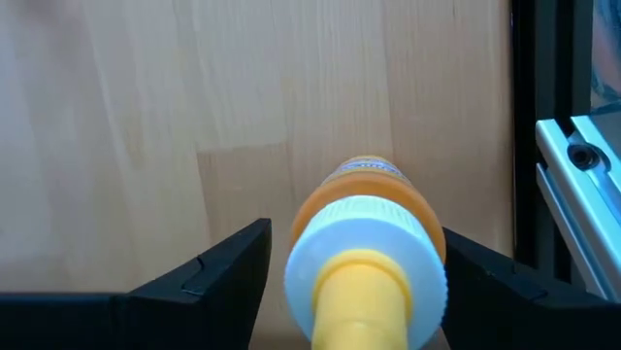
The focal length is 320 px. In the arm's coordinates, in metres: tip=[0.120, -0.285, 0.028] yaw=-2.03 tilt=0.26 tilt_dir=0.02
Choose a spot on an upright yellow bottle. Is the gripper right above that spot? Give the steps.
Upright yellow bottle: at (364, 262)
Going straight down, the gripper lands at: (342, 233)
Offset right in the image ≈ 0.006 m
Offset up in the image ≈ 0.011 m (as if seen from straight overhead; perspective puts the point's pixel below the landing spot)
Image right, in the arm's axes = (cos(yaw), sin(yaw)) = (cos(-2.03), sin(-2.03)) = (-0.443, -0.896)
Image up, in the arm's axes = (-sin(yaw), cos(yaw)) = (0.896, -0.443)
Move = offset right × image right + offset up × image up = 0.006 × (-0.443, -0.896) + 0.011 × (0.896, -0.443) = (0.007, -0.010) m
Target = tip + move = (0.120, -0.285) + (0.007, -0.010) = (0.127, -0.295) m
Length of the move = √(0.007² + (-0.010)²) = 0.012 m
Lined up (within 0.02 m)? 0.012 < 0.02, so yes
